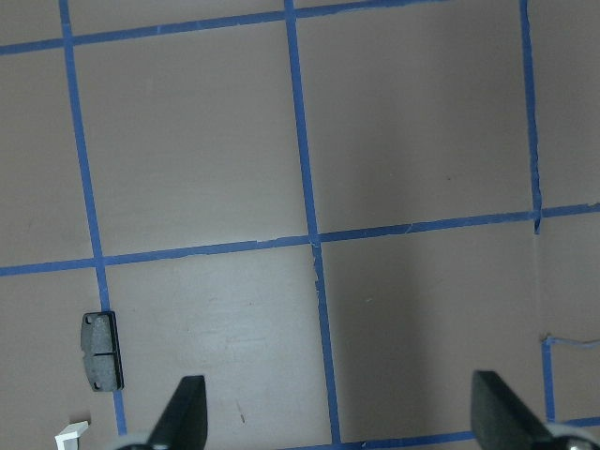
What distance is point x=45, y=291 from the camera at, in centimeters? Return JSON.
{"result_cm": 48.3}
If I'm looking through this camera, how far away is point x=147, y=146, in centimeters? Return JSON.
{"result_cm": 47.0}
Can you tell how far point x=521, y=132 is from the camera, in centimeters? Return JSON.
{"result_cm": 46.2}
